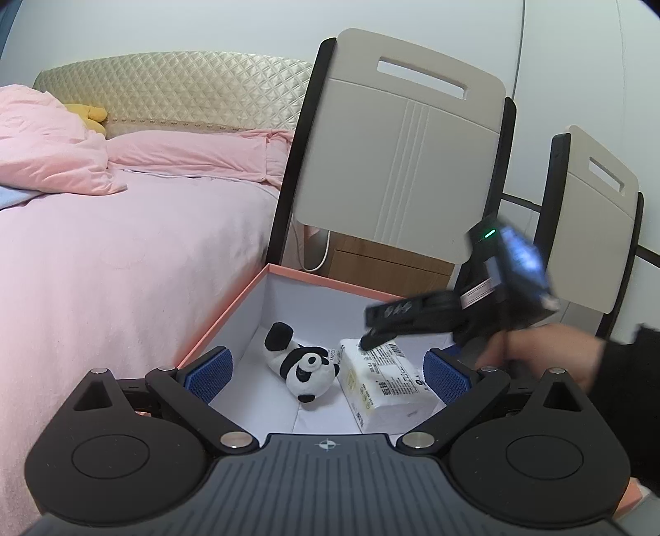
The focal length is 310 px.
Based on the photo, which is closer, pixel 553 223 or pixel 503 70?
pixel 553 223

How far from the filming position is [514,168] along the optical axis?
112.2cm

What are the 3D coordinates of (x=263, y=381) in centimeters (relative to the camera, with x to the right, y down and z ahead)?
(-8.0, 13.1, 36.9)

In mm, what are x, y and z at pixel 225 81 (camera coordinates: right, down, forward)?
(-409, -783, 1013)

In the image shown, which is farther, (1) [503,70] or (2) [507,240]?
(1) [503,70]

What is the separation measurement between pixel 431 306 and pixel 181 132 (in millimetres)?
933

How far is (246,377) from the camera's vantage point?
36.3 cm

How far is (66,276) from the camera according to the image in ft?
0.56

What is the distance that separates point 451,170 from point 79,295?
482 millimetres

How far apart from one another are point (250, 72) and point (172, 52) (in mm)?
397

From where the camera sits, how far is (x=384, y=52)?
0.38 meters

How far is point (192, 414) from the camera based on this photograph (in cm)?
6.8

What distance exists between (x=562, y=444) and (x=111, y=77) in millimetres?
1691

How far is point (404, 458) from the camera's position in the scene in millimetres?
54

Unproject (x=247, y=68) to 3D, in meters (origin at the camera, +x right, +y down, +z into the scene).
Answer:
(-0.319, -0.838, 1.006)

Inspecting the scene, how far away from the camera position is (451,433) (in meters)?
0.06

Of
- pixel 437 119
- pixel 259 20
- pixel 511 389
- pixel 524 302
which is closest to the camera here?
pixel 511 389

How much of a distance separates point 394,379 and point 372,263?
0.62m

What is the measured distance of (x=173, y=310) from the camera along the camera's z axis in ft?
0.74

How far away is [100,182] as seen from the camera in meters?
0.45

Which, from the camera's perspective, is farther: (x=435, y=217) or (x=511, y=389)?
(x=435, y=217)

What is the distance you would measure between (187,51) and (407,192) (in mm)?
1216

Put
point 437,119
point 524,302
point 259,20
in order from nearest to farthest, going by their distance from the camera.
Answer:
point 524,302, point 437,119, point 259,20
